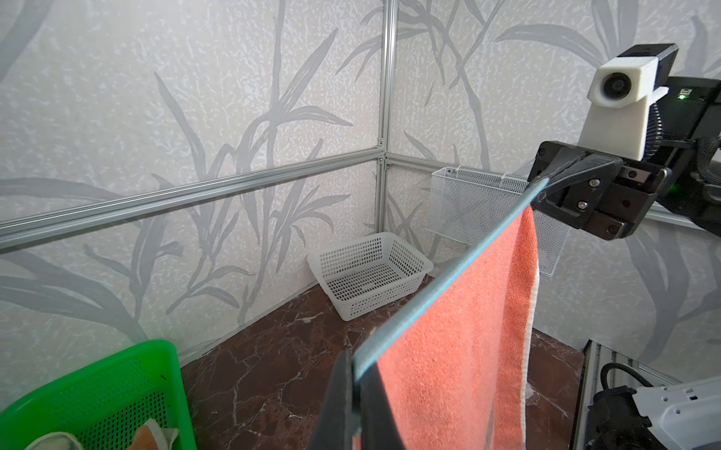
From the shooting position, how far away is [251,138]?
61.9 cm

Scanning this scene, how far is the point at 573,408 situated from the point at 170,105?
1.011 metres

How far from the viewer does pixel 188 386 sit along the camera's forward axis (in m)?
0.570

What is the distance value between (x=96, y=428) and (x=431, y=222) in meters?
0.899

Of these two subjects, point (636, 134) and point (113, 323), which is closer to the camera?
point (636, 134)

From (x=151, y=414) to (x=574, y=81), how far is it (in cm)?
113.1

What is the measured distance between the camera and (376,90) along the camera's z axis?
2.885 feet

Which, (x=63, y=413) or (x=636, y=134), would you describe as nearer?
(x=636, y=134)

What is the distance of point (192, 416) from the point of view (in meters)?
0.519

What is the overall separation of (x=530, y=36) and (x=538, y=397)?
77.9 cm

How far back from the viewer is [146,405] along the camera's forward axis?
1.741 feet

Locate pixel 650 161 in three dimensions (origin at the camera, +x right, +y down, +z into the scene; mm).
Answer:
(296, -59, 257)

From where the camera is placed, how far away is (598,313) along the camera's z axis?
0.661 m

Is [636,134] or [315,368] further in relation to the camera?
[315,368]

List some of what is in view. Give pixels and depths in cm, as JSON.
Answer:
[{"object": "white basket", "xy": [371, 273], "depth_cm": 92.6}]

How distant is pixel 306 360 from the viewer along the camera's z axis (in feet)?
2.071

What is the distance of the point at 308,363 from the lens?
624 millimetres

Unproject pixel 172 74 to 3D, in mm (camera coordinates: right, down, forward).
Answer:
(-353, -264, 479)
